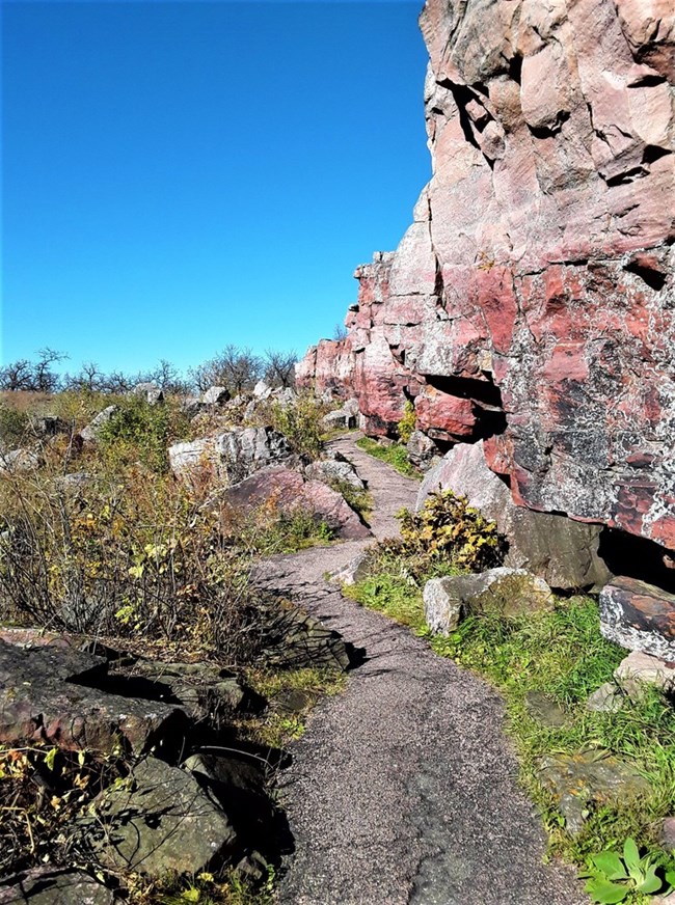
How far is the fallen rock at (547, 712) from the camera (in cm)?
415.2
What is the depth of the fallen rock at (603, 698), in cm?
390.3
